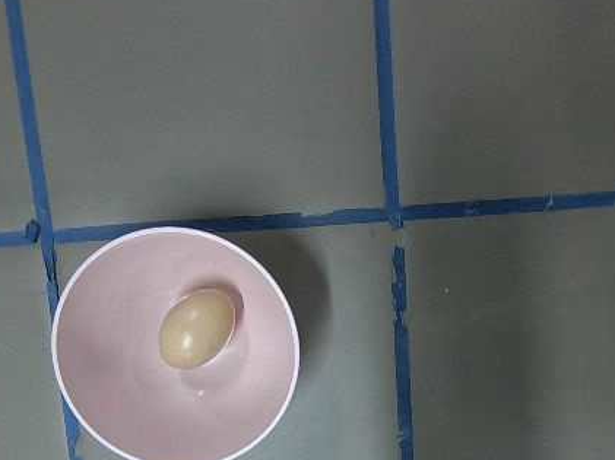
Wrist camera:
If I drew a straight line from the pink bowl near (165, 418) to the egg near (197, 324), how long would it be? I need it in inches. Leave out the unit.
2.8
